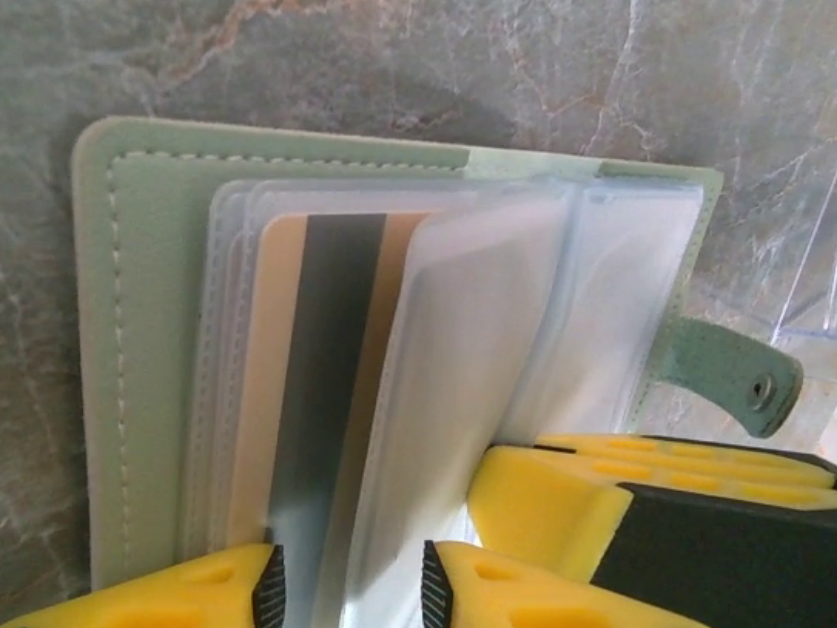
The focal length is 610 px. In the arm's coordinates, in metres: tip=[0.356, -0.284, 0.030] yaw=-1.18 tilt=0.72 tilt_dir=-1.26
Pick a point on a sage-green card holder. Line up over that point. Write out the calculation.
Sage-green card holder: at (134, 360)
Where the gripper would land: (311, 531)
Offset right in the image ≈ -0.021 m
Offset up in the image ≈ 0.039 m
Image right, in the arm's axes = (cos(yaw), sin(yaw)) = (cos(-1.18), sin(-1.18)) = (0.381, -0.925)
Image up, in the arm's axes = (-sin(yaw), cos(yaw)) = (0.925, 0.381)
Move = offset right × image right + offset up × image up = -0.021 × (0.381, -0.925) + 0.039 × (0.925, 0.381) = (0.028, 0.034) m
Goal = tip + move = (0.356, -0.284) + (0.028, 0.034) = (0.384, -0.250) m
Distance to move = √(0.028² + 0.034²) = 0.044 m
Lined up before the move (within 0.02 m)? 0.044 ≥ 0.02, so no
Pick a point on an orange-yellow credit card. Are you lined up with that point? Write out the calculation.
Orange-yellow credit card: at (321, 435)
Where the gripper would land: (311, 531)
Offset right in the image ≈ 0.003 m
Offset up in the image ≈ 0.018 m
Image right, in the arm's axes = (cos(yaw), sin(yaw)) = (cos(-1.18), sin(-1.18)) = (0.381, -0.925)
Image up, in the arm's axes = (-sin(yaw), cos(yaw)) = (0.925, 0.381)
Move = offset right × image right + offset up × image up = 0.003 × (0.381, -0.925) + 0.018 × (0.925, 0.381) = (0.018, 0.004) m
Goal = tip + move = (0.356, -0.284) + (0.018, 0.004) = (0.374, -0.280) m
Distance to move = √(0.018² + 0.004²) = 0.018 m
Lined up (within 0.02 m)? 0.018 < 0.02, so yes
